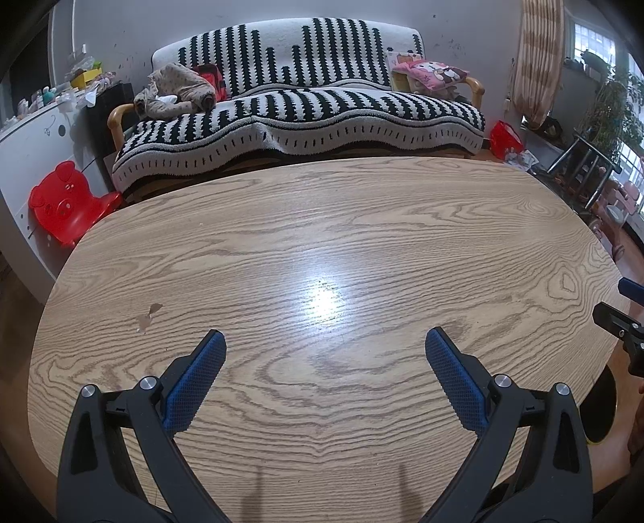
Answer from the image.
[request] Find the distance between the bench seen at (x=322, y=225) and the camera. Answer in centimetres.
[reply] 32.2 centimetres
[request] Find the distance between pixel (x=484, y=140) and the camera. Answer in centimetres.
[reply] 171.9 centimetres
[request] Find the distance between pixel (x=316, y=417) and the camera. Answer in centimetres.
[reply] 16.6 centimetres
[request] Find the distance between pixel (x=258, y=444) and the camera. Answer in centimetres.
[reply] 14.8 centimetres
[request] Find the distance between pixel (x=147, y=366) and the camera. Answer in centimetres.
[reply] 18.5 centimetres
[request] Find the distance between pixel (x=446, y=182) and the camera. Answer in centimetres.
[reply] 40.7 centimetres
